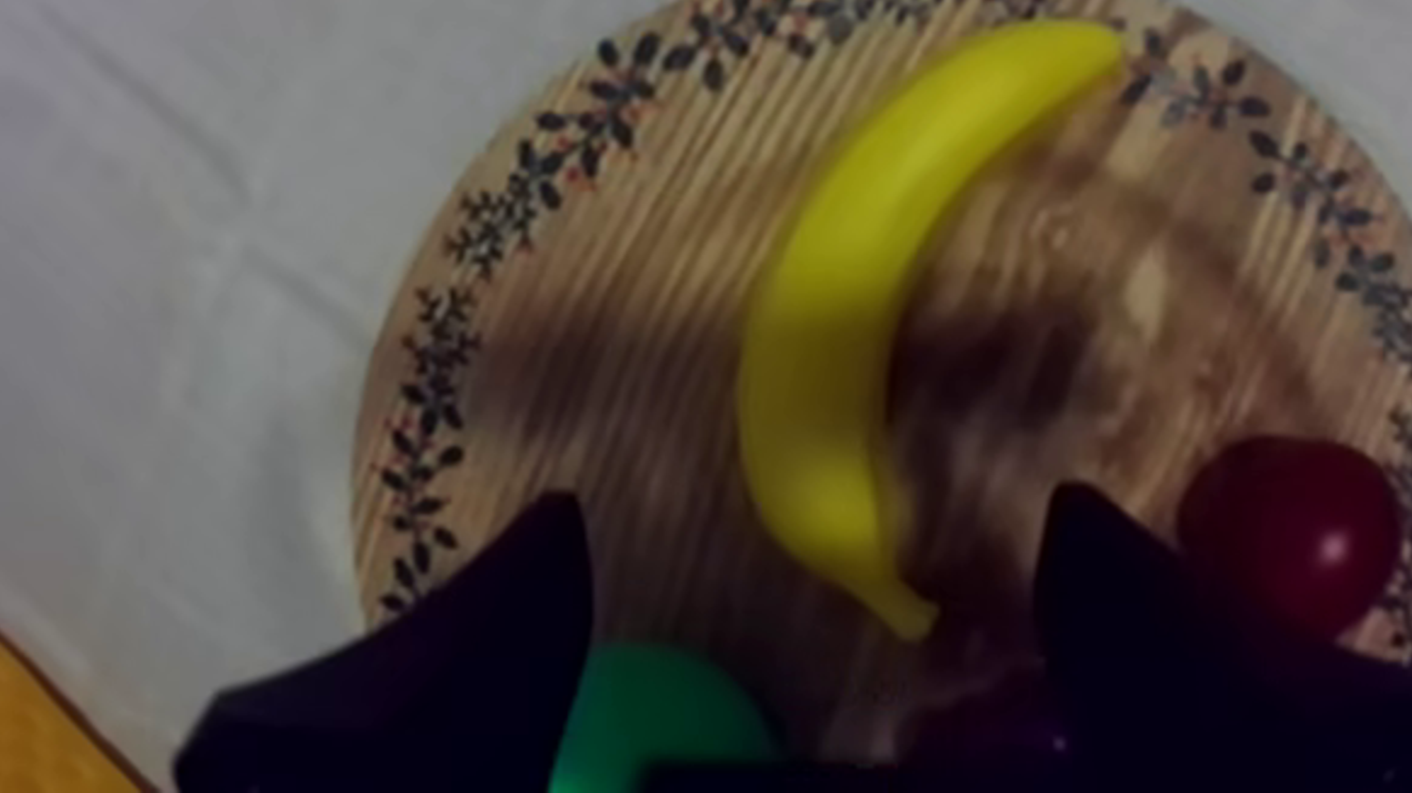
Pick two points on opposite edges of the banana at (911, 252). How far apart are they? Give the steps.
True size ~ 13.5 cm
Opposite edges: (808, 565), (985, 31)
Apparent size = sqrt((985 - 808)**2 + (565 - 31)**2) = 563 px
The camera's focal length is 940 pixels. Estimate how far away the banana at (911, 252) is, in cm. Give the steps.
Distance = focal length * true size / apparent size = 940 * 13.5 / 563 = 22.5 cm
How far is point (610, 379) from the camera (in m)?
0.249
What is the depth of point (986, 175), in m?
0.244
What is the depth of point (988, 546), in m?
0.246
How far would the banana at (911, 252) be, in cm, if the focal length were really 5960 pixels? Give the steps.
Distance = focal length * true size / apparent size = 5960 * 13.5 / 563 = 142.9 cm
